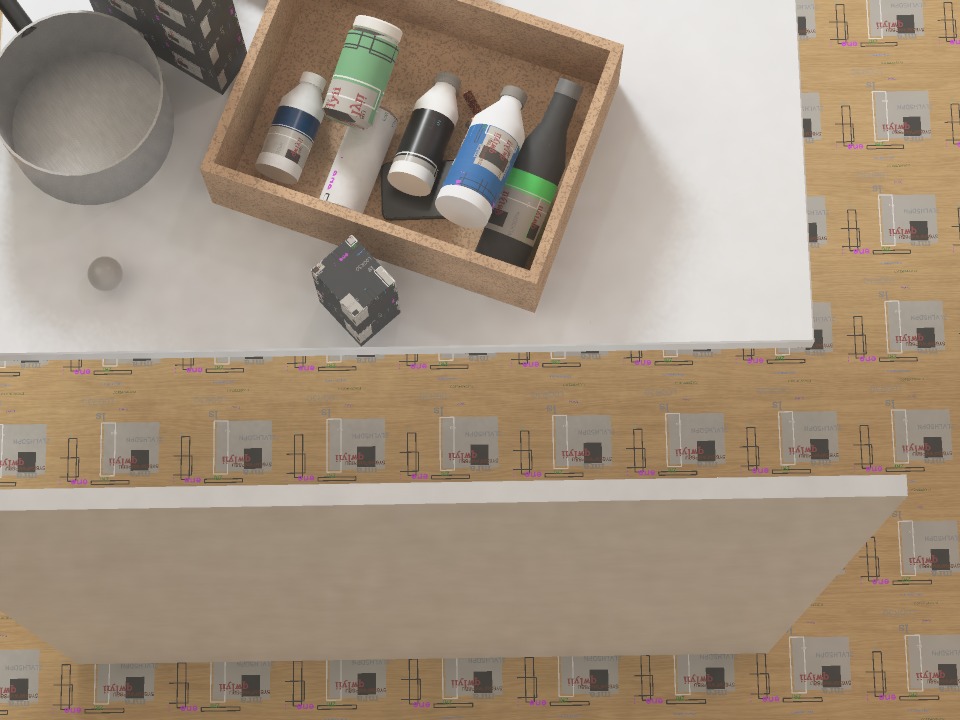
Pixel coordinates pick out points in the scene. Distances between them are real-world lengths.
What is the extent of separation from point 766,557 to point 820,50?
4.079 feet

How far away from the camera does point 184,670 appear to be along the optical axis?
326.8 cm

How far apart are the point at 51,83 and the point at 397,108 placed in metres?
0.412

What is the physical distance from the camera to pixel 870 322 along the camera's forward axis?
3.386 m

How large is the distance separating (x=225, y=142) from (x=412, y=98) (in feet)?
0.814

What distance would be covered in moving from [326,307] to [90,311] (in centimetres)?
27.4

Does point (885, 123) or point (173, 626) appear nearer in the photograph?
point (173, 626)

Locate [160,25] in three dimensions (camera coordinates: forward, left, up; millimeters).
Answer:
(2634, 363, 380)

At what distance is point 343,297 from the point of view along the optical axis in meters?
2.552

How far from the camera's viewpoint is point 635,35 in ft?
9.071

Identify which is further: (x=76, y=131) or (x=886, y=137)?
(x=886, y=137)

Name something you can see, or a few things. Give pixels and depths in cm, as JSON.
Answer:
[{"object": "pot", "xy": [82, 105], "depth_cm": 274.4}]

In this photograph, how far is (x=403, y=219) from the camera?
270.2 centimetres

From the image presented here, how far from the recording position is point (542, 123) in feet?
8.691

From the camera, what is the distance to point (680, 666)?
326.4 centimetres

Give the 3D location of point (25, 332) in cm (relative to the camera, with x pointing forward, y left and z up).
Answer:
(268.0, 52.5, 3.2)

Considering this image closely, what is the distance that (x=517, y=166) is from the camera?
2639 millimetres

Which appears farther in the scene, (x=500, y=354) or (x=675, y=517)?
(x=500, y=354)
